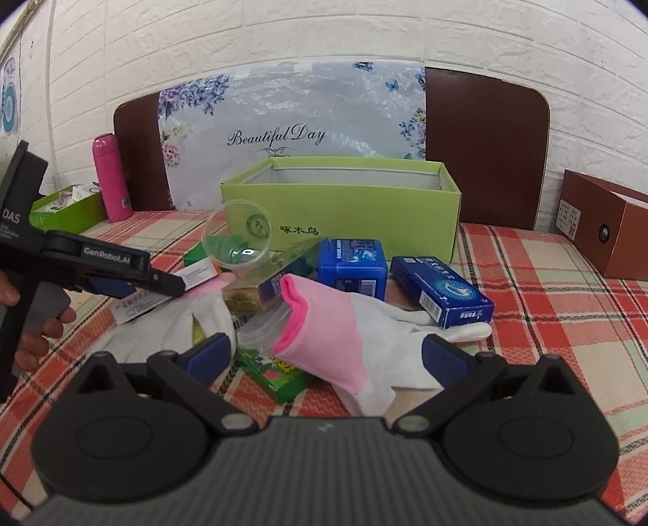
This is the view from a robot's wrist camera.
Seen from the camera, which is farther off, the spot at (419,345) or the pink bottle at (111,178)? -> pink bottle at (111,178)
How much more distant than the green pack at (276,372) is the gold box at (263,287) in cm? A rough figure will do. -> 4
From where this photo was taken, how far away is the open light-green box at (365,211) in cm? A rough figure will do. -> 31
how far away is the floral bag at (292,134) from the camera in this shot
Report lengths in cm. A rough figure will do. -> 44
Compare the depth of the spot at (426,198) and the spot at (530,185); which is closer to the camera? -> spot at (426,198)
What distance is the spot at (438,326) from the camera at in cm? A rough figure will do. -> 23
